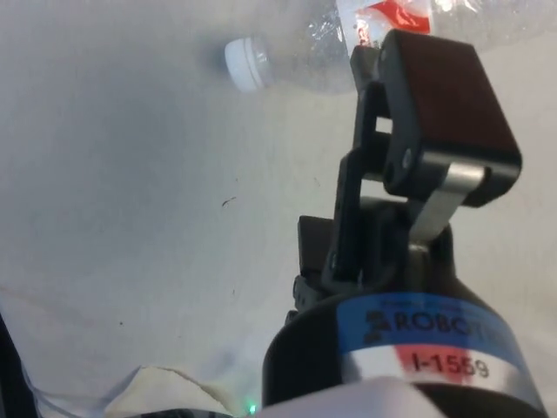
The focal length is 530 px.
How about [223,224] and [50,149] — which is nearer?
[50,149]

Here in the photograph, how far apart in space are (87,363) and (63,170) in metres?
0.292

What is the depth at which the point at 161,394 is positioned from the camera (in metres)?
0.663

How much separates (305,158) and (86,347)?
35.5cm

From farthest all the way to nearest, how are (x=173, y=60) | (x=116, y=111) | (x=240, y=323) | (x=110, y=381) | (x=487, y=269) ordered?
(x=110, y=381)
(x=240, y=323)
(x=487, y=269)
(x=116, y=111)
(x=173, y=60)

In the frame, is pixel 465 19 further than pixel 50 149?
No

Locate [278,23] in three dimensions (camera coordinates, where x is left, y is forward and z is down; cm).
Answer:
(0.1, 35.2, -12.9)

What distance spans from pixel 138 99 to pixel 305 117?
0.405 ft

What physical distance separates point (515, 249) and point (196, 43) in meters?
0.354

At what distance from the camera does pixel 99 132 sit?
1.334 ft

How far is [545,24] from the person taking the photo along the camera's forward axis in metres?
0.297

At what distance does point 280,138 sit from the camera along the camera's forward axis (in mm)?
415

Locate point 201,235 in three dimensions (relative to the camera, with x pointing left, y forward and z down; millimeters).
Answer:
(72, 487, 16)

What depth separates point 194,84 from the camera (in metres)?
0.381

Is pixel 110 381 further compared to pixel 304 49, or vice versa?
pixel 110 381

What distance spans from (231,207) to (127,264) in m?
0.126

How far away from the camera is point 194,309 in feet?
1.846

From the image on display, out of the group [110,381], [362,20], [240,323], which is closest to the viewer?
[362,20]

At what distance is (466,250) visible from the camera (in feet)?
1.678

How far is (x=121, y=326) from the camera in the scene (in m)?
0.578

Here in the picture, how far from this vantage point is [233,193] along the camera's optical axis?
453 mm

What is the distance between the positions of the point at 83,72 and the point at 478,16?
0.848 feet

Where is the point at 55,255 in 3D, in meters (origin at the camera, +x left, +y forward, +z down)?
(0.211, 0.500, 0.035)
